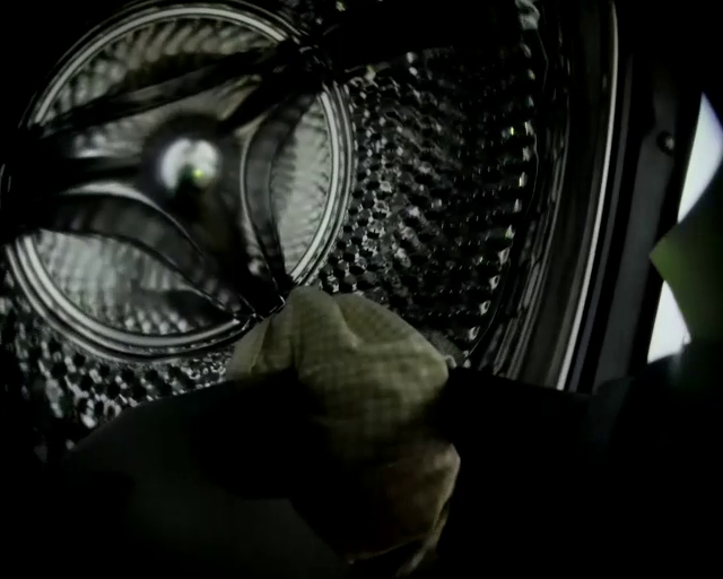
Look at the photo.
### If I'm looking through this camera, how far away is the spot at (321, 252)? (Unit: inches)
It's 13.5 in away.

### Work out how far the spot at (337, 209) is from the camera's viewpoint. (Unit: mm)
Close to 328 mm.

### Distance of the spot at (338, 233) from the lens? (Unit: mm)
I'd estimate 338 mm.

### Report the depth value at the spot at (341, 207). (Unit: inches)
I'd estimate 12.8 in.

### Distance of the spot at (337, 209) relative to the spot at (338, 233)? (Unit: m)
Around 0.049 m, point to point.

